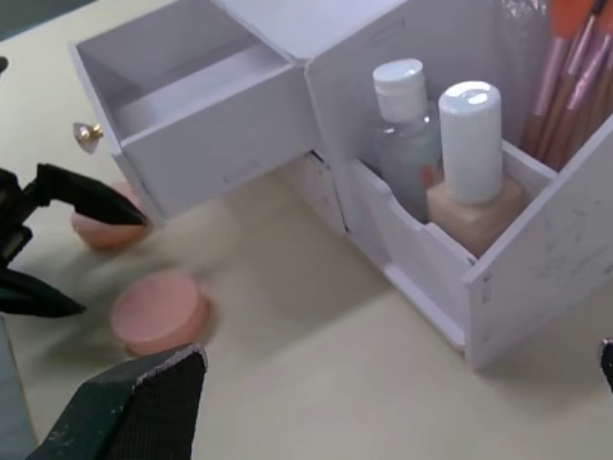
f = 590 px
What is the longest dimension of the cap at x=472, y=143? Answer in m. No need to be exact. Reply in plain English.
That's around 0.05 m.

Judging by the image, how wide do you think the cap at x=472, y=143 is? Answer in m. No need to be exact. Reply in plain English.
I'd estimate 0.02 m.

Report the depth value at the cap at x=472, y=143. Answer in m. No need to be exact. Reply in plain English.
The camera is 0.23 m from the cap at x=472, y=143.

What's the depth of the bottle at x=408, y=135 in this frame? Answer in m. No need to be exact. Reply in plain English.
Roughly 0.27 m from the viewpoint.

